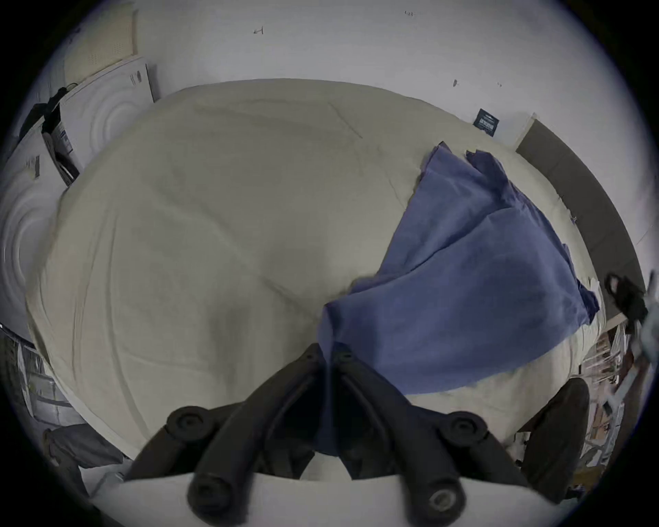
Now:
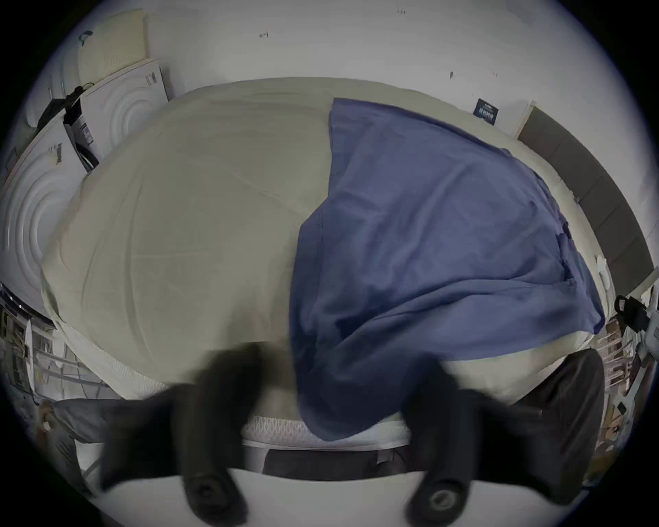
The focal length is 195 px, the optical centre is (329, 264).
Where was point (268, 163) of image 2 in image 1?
[261, 205]
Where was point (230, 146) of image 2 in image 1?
[209, 168]
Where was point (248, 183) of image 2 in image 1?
[235, 241]
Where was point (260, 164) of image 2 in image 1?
[250, 207]
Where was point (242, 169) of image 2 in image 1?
[225, 213]
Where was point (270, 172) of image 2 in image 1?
[265, 223]
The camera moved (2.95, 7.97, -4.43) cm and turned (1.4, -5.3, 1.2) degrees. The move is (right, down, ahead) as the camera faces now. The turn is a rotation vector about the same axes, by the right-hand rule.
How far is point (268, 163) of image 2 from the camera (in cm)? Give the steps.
Match in image 1: (261, 205)
Lens distortion: too large to triangulate
Depth: about 22.0 cm
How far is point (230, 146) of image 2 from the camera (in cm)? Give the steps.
Match in image 1: (209, 168)
Lens distortion: too large to triangulate
Depth: about 24.7 cm
